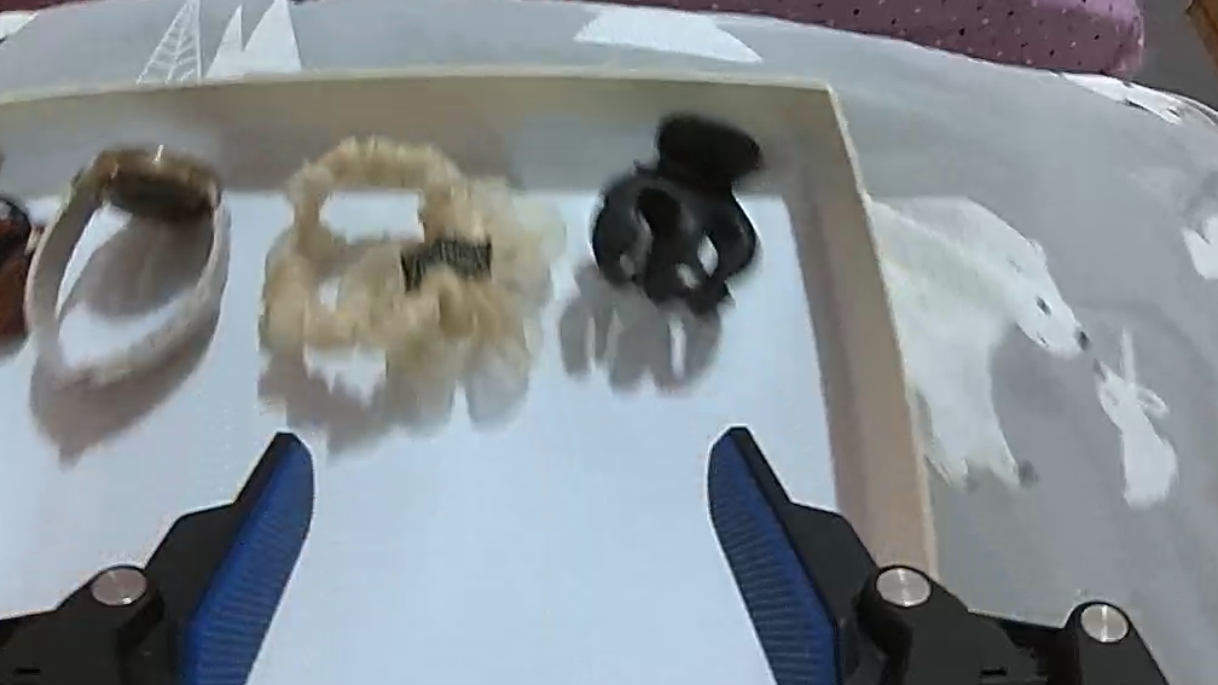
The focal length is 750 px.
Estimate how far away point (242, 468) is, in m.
0.20
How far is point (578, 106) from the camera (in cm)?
22.6
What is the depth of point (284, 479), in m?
0.10
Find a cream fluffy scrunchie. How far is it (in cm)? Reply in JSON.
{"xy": [413, 302], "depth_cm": 19.1}
